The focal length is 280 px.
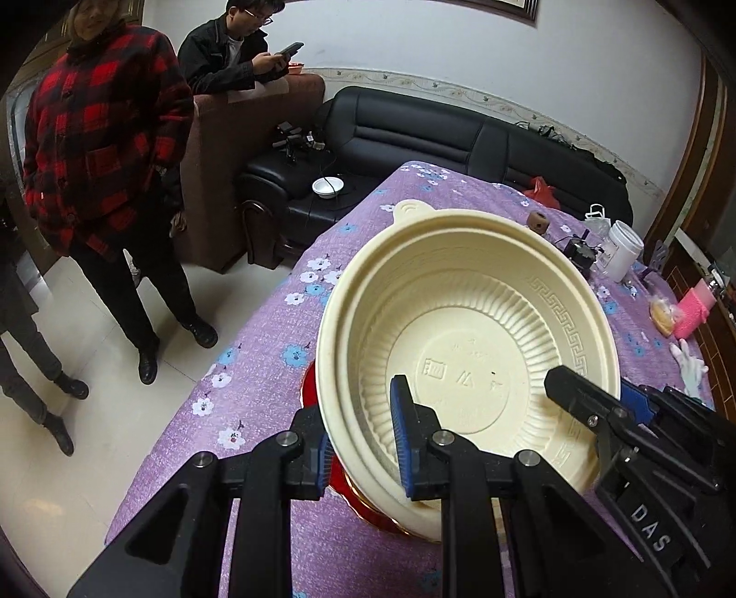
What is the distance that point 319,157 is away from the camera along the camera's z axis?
1257 mm

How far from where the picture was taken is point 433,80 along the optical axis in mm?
1177

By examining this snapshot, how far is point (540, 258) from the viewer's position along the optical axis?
12.9cm

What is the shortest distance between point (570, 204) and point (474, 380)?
1.54 m

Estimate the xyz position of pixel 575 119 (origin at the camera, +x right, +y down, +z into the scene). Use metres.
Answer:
(1.200, -1.094, 1.008)

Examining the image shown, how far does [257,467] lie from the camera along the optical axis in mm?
64

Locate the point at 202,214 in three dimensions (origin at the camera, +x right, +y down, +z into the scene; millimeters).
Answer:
(-750, -435, 1077)

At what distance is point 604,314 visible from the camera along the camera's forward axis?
0.11m

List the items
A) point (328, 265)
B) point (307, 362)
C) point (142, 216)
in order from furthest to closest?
point (142, 216), point (328, 265), point (307, 362)

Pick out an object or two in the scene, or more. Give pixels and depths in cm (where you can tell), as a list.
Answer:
- cream plastic bowl [465, 350]: 14.7 cm
- red plate [309, 391]

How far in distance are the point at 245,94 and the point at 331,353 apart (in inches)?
50.52

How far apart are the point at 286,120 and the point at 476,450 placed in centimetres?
157.3

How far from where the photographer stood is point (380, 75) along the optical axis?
1241 mm

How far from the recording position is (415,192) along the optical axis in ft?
1.62

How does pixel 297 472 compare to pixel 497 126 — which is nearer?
pixel 297 472

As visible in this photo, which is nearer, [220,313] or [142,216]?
[142,216]

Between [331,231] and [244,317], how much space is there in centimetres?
100.7

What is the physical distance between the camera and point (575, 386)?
0.335ft
